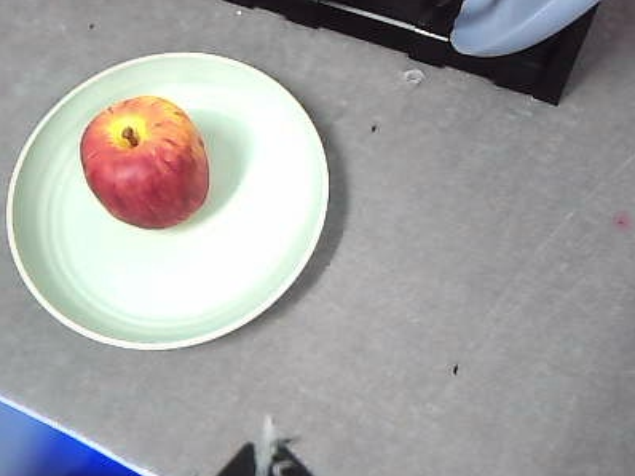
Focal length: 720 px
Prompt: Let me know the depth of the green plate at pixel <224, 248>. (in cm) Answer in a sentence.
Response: The green plate at pixel <224, 248> has a depth from the camera of 44 cm.

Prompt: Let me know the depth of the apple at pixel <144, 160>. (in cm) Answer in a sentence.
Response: The apple at pixel <144, 160> has a depth from the camera of 39 cm.

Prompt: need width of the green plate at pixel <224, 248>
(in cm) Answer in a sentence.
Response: The span of the green plate at pixel <224, 248> from edge to edge is 20 cm.

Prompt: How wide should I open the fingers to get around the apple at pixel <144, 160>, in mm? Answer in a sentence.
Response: For the apple at pixel <144, 160>, the width is 70 mm.

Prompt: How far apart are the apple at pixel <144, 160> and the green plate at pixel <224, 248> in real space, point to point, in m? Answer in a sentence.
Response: distance from the apple at pixel <144, 160> to the green plate at pixel <224, 248> is roughly 0.08 m

